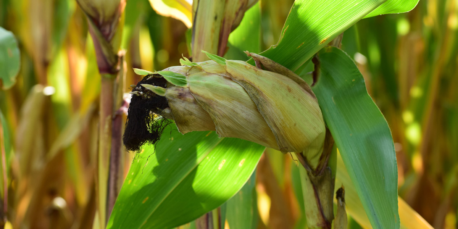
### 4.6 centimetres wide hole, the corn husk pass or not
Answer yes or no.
No.

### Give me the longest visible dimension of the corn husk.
Somewhere around 19.9 centimetres.

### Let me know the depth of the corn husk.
Its depth is about 50.8 centimetres.

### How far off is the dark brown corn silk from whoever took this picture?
53.0 centimetres, roughly.

